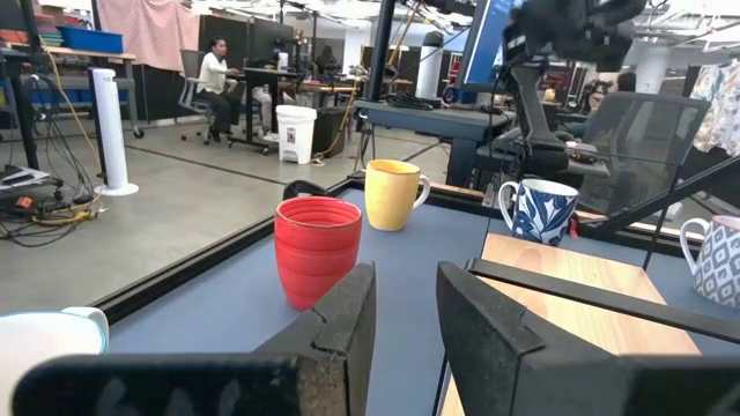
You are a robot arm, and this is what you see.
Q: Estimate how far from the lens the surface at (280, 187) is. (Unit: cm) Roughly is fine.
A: The camera is 302 cm from the surface at (280, 187).
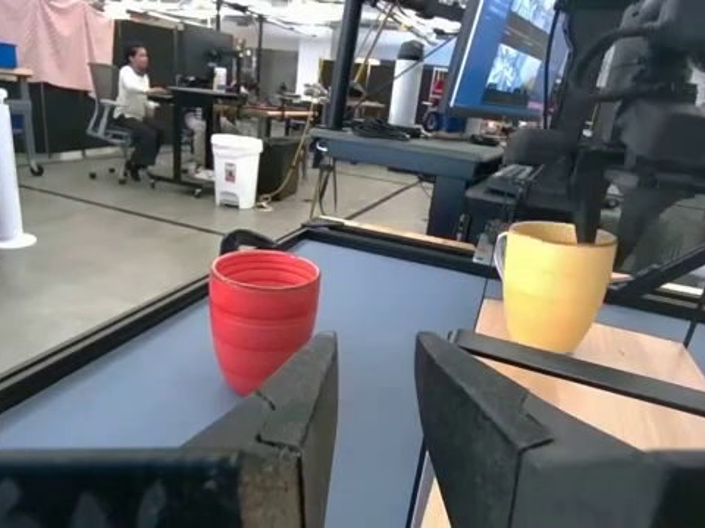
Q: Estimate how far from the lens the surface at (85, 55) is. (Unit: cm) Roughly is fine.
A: The camera is 397 cm from the surface at (85, 55).
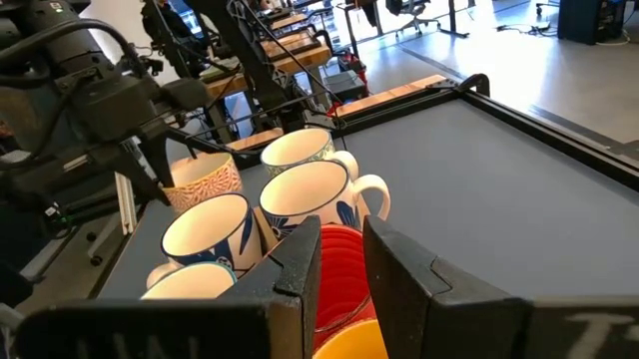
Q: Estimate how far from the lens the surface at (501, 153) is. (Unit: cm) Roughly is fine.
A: The camera is 50 cm from the surface at (501, 153).
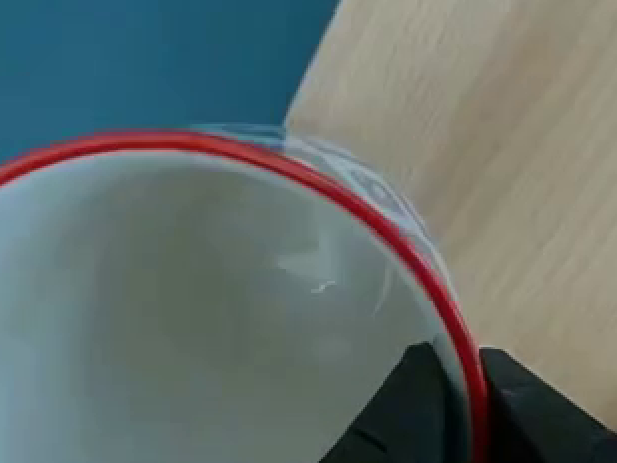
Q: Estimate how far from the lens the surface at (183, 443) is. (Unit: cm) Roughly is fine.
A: The camera is 14 cm from the surface at (183, 443).
